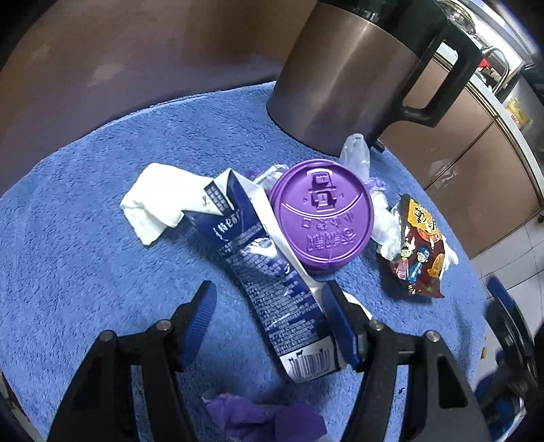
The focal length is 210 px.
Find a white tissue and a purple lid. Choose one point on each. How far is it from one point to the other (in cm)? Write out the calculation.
White tissue: at (159, 201), depth ~ 13.0 cm
Purple lid: at (321, 217), depth ~ 13.3 cm
Difference across the image ~ 11.1 cm
Depth difference = 13.3 - 13.0 = 0.3 cm
Distance = sqrt(difference across the image**2 + depth difference**2) = sqrt(11.1**2 + 0.3**2) = 11.1 cm
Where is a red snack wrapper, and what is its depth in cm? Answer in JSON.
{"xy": [420, 251], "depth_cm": 15.7}
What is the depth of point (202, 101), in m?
0.217
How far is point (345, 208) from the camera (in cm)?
13.4
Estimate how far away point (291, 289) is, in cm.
11.2
